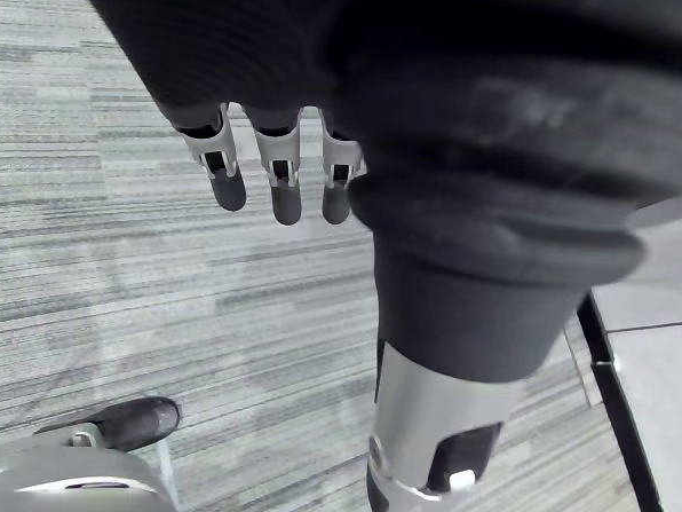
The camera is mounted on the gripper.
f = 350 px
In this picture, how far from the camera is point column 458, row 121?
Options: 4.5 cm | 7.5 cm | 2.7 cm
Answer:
4.5 cm
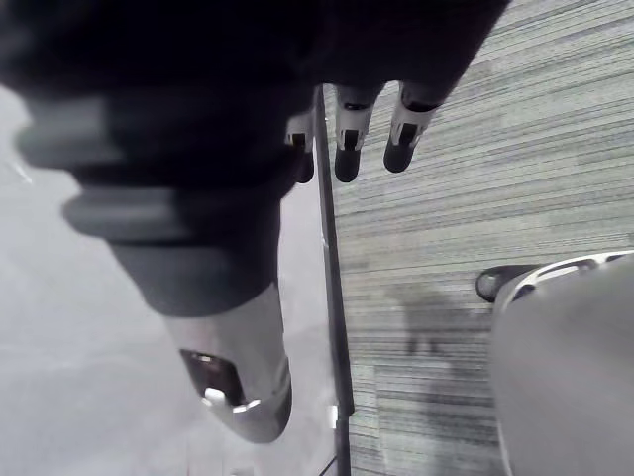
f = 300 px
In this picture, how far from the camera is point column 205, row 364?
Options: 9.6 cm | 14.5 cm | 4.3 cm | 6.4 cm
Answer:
6.4 cm
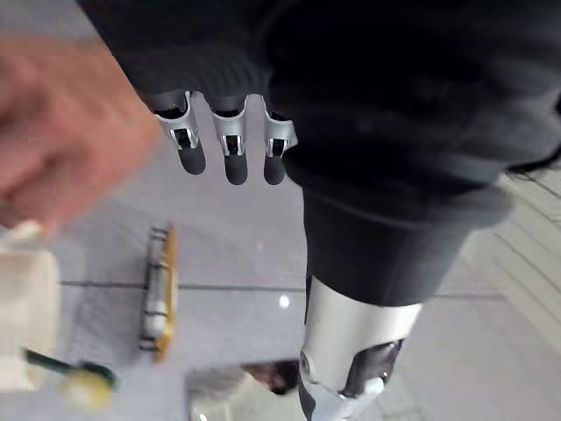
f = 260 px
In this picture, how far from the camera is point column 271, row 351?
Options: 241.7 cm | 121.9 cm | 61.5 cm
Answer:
61.5 cm
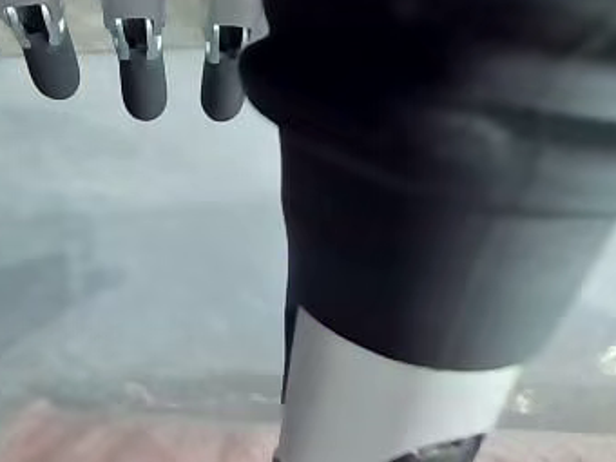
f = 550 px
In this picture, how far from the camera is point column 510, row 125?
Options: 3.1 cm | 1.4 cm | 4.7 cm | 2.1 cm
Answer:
4.7 cm
